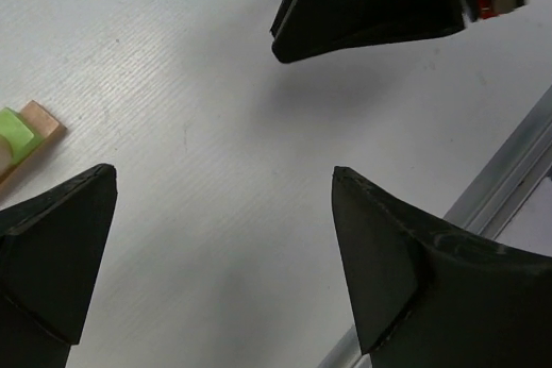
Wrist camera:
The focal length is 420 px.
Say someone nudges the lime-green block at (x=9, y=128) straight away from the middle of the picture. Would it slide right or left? left
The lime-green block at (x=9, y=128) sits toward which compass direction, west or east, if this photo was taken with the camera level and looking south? east
